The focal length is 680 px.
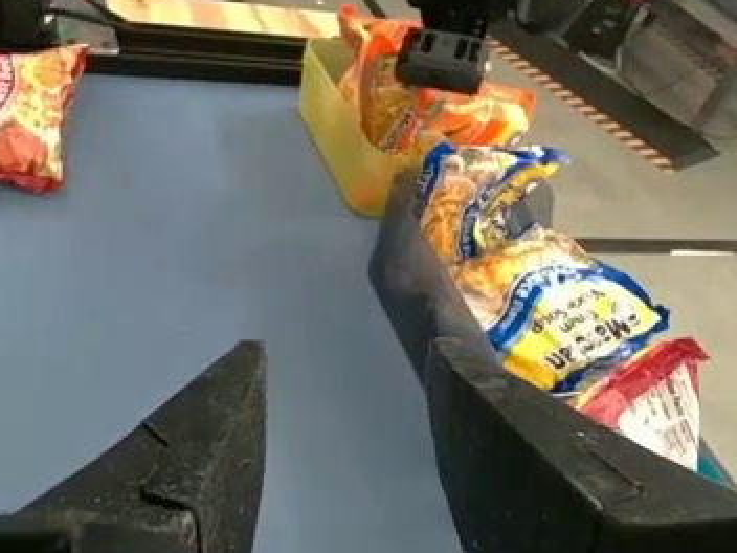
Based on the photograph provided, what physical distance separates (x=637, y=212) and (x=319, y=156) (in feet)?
6.821

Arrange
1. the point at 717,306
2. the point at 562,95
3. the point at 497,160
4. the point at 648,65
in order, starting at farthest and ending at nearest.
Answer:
the point at 648,65 > the point at 562,95 > the point at 717,306 > the point at 497,160

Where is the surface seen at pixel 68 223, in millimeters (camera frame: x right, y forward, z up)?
(-206, 449, 37)

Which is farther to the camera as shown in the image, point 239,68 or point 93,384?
point 239,68

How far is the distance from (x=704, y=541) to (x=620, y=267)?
224.8 centimetres

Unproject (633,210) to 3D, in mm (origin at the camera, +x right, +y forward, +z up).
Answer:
(904, 2446, 229)

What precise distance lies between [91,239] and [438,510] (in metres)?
0.279

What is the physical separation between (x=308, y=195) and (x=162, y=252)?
144mm

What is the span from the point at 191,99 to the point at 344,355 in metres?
0.304

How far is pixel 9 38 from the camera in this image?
0.533 m

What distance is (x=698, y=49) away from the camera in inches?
130.53

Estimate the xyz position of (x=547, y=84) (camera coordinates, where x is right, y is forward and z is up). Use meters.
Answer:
(0.760, 3.005, 0.825)

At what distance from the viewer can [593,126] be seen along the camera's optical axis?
2.841m

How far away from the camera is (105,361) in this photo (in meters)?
0.382

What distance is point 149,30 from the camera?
24.55 inches

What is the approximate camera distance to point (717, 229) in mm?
2522

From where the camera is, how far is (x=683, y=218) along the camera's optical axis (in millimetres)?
2514

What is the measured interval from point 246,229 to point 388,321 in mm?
125

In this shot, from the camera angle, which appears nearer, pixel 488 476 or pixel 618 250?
pixel 488 476

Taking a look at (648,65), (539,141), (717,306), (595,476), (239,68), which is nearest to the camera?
(595,476)

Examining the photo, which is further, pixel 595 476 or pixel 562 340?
pixel 562 340

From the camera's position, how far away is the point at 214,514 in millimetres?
63

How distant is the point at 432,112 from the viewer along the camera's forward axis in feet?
1.622
